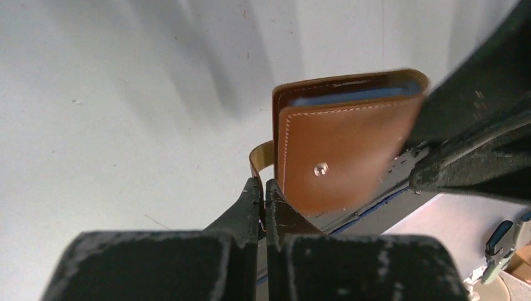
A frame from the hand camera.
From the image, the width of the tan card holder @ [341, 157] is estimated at 3in.
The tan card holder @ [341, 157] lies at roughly 6in from the camera.
